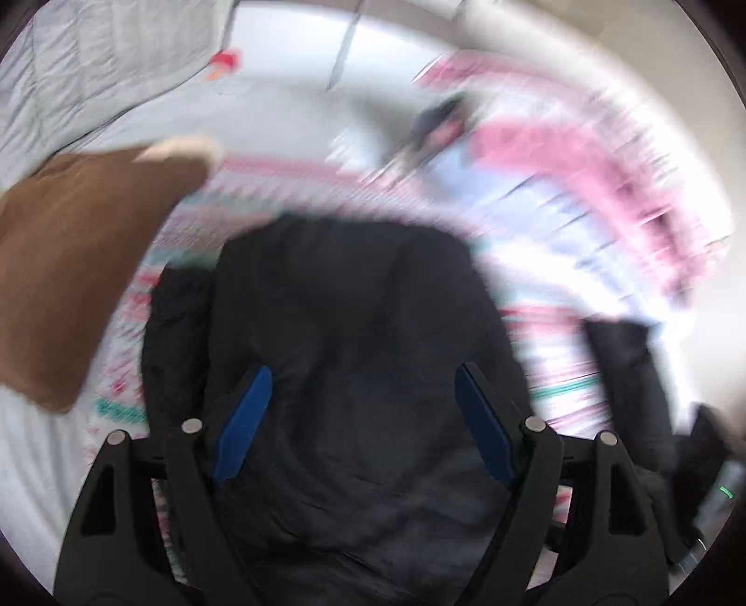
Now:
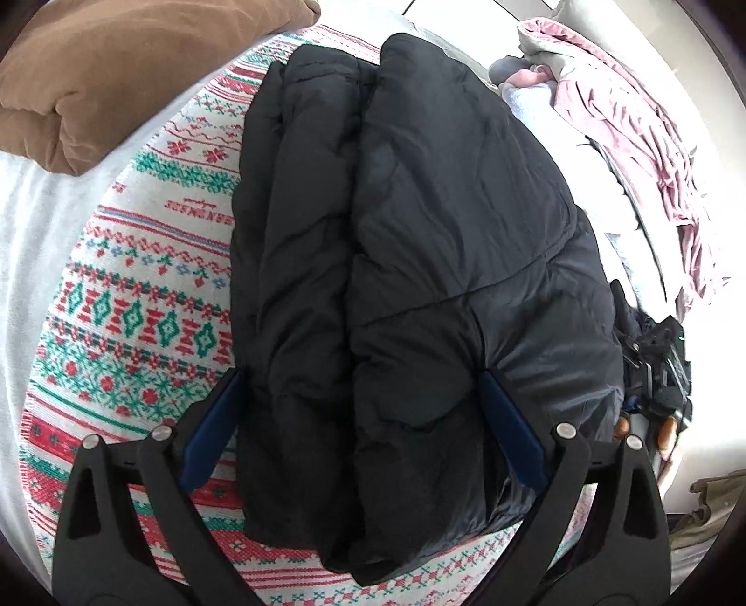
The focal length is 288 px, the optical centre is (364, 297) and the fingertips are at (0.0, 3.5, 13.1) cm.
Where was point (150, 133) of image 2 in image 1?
[99, 375]
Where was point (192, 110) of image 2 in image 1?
[118, 344]
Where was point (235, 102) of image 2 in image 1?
[143, 321]
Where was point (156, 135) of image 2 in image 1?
[103, 377]
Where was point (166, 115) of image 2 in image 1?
[103, 352]
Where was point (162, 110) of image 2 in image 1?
[99, 346]
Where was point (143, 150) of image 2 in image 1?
[99, 395]
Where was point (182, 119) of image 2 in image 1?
[115, 355]
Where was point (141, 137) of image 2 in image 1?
[93, 378]
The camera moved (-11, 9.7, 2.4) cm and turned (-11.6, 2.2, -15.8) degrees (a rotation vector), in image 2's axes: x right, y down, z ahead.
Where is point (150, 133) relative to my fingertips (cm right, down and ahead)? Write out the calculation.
Same point in image 1: (99, 375)
Lens distortion: too large to triangulate
Estimated depth ~ 14.2 cm
Right of the camera ~ -15.8 cm
Down from the camera ~ -12.1 cm
From the fingertips = (right, down, depth) - fingertips = (-15.8, -12.1, 14.2) - (0.0, 3.5, 13.1) = (-15.8, -15.6, 1.1) cm
If I closed now, would that point be between the fingertips? no
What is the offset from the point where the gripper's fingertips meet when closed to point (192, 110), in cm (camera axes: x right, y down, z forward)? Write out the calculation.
Same point in image 1: (118, 344)
Lens distortion: too large to triangulate
Estimated depth ~ 16.7 cm
Right of the camera ~ -14.1 cm
Down from the camera ~ -15.4 cm
From the fingertips = (right, down, depth) - fingertips = (-14.1, -15.4, 16.7) - (0.0, 3.5, 13.1) = (-14.1, -18.9, 3.6) cm
If I closed now, would that point be between the fingertips? no
